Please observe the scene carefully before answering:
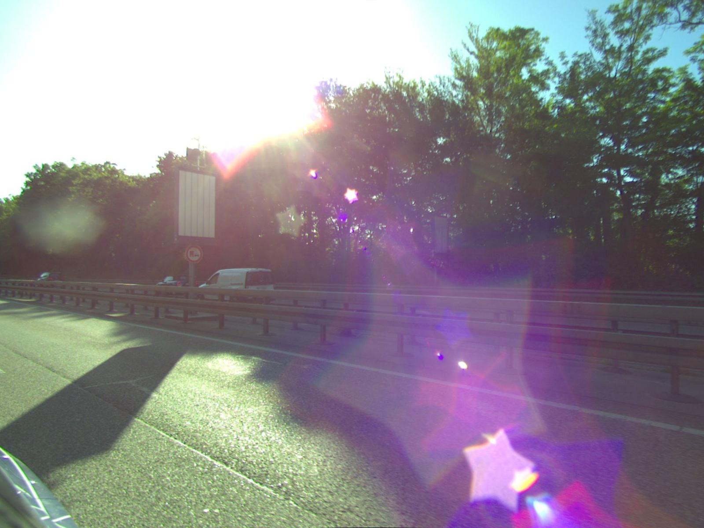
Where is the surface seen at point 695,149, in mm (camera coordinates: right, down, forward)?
(13633, -4399, 16738)

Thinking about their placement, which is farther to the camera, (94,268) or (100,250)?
(94,268)

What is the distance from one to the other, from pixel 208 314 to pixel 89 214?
5254cm

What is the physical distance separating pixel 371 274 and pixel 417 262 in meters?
3.95

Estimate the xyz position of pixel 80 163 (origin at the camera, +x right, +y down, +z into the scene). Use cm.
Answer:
(-4487, -1611, 7510)

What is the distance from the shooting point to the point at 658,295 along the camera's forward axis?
53.1ft

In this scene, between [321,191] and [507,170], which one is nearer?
[507,170]

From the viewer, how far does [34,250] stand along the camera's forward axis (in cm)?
7741

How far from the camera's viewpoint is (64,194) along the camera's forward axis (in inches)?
2658

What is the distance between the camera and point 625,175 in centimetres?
2034

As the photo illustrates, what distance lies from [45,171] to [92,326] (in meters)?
86.2

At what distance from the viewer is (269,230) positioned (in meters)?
37.3

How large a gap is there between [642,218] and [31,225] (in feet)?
293

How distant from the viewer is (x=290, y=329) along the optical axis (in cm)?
1210

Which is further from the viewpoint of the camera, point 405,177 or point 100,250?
point 100,250

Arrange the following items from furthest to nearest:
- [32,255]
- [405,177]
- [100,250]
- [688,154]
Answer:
[32,255] > [100,250] > [405,177] > [688,154]

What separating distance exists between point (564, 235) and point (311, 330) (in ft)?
50.4

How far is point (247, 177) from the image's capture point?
32998mm

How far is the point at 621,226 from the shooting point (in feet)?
75.4

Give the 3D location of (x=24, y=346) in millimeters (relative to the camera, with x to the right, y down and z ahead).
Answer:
(-6756, 1661, 9453)

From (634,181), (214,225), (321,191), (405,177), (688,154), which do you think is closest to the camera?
(214,225)

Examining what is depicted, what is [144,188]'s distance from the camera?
55557mm

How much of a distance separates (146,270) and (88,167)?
104 ft
